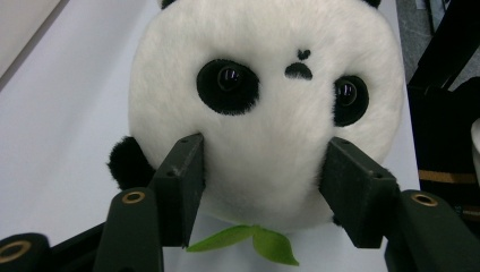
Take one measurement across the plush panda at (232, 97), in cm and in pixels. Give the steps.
Real span ~ 11.1 cm
Edges: (131, 78), (395, 129)
Apparent span = sqrt((395 - 131)**2 + (129 - 78)**2) = 269 px
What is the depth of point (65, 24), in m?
0.243
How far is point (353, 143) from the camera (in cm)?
9.7
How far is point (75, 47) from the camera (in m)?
0.231
